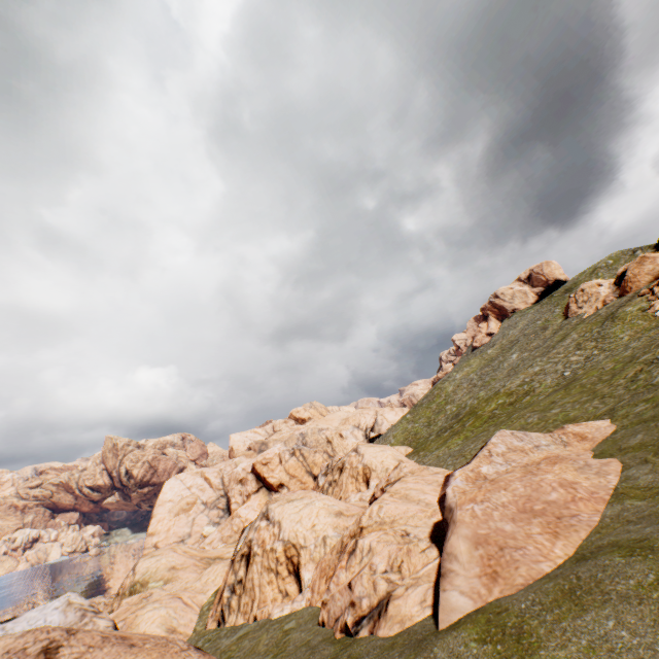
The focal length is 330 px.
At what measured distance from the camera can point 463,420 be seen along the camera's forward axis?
52.0 metres

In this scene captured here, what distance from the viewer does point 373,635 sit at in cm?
970

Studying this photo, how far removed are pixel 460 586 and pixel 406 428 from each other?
237 ft

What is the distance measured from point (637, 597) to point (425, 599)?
6349 millimetres

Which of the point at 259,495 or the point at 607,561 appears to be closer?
the point at 607,561

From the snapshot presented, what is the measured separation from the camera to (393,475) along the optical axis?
24594mm

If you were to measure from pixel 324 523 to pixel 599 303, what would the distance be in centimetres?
6949

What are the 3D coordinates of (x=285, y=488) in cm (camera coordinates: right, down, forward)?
(-953, 3464, 7175)

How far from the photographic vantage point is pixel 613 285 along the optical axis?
64500 millimetres

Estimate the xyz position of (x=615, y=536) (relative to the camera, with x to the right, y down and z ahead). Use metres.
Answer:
(6.40, 4.65, 7.38)

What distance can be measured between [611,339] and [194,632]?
55551 mm

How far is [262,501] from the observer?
70812 millimetres

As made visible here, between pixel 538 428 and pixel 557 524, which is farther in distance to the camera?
pixel 538 428

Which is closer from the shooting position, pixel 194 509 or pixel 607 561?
pixel 607 561

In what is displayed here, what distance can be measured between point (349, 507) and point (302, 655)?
522 inches

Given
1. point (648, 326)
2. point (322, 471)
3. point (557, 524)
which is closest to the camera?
point (557, 524)

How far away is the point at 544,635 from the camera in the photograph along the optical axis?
512 centimetres

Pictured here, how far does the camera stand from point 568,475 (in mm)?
11609

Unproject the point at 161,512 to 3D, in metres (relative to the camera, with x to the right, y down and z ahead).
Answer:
(-39.05, 42.40, 76.44)

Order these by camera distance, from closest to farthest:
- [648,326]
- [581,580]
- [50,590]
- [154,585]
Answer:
[581,580] < [154,585] < [648,326] < [50,590]

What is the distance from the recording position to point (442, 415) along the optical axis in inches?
2876

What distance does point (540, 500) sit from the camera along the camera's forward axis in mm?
10664

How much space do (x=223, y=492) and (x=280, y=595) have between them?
226 feet
